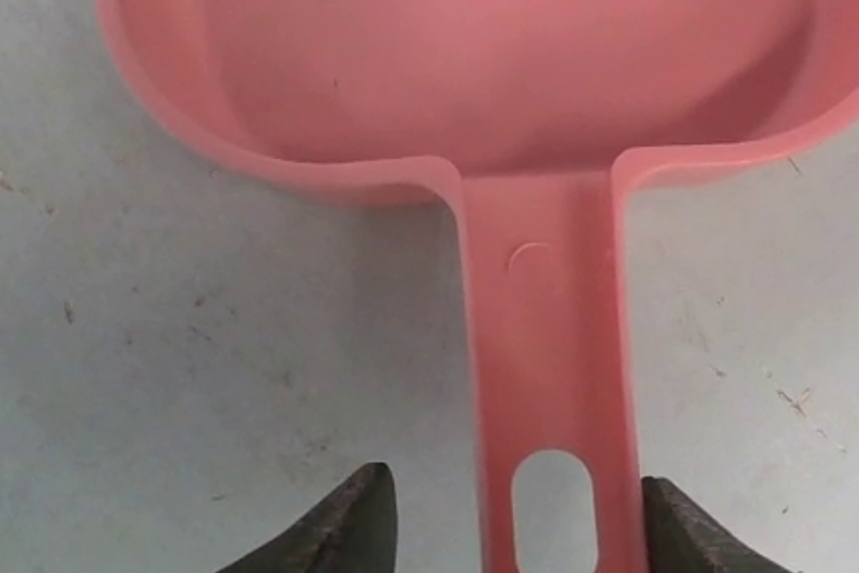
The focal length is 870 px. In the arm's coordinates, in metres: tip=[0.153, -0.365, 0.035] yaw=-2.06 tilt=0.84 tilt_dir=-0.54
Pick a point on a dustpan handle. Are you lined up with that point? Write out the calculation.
Dustpan handle: pixel (558, 415)
Going straight down, the gripper lands at: (510, 500)
Offset right in the picture ≈ 0.006 m
Offset up in the picture ≈ 0.016 m
Picture right, in the arm's axes = (cos(yaw), sin(yaw)) = (cos(-2.06), sin(-2.06)) = (-0.470, -0.883)
Picture up, in the arm's axes = (-sin(yaw), cos(yaw)) = (0.883, -0.470)
Move = offset right × picture right + offset up × picture up = 0.006 × (-0.470, -0.883) + 0.016 × (0.883, -0.470) = (0.011, -0.013) m
Target = tip + move = (0.153, -0.365) + (0.011, -0.013) = (0.164, -0.378) m
Length of the move = √(0.011² + (-0.013)²) = 0.017 m
Lined up (within 0.02 m)? 0.017 < 0.02, so yes
